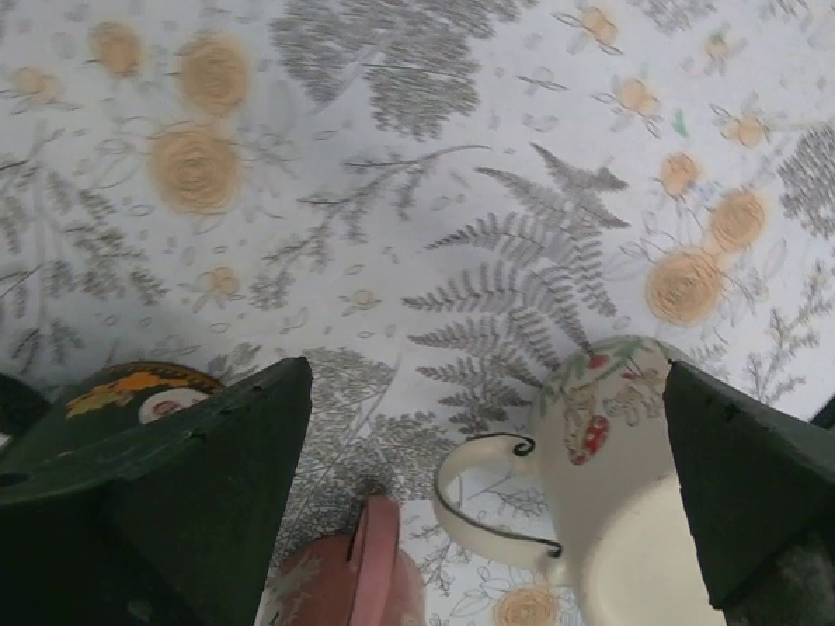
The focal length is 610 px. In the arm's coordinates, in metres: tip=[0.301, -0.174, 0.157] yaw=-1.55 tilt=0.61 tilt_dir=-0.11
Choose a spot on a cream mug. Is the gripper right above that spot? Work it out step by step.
Cream mug: at (616, 515)
Spot straight below the gripper: (459, 253)
Offset right in the image ≈ 0.050 m
Offset up in the image ≈ -0.072 m
Image right, in the arm's axes = (cos(yaw), sin(yaw)) = (cos(-1.55), sin(-1.55)) = (0.021, -1.000)
Image up, in the arm's axes = (-sin(yaw), cos(yaw)) = (1.000, 0.021)
Move = offset right * image right + offset up * image up = 0.050 * (0.021, -1.000) + (-0.072) * (1.000, 0.021) = (-0.071, -0.052) m
New position = tip + move = (0.301, -0.174) + (-0.071, -0.052) = (0.230, -0.226) m
Length of the move = sqrt((-0.071)^2 + (-0.052)^2) = 0.088 m
Lined up (within 0.02 m)? 0.088 >= 0.02, so no
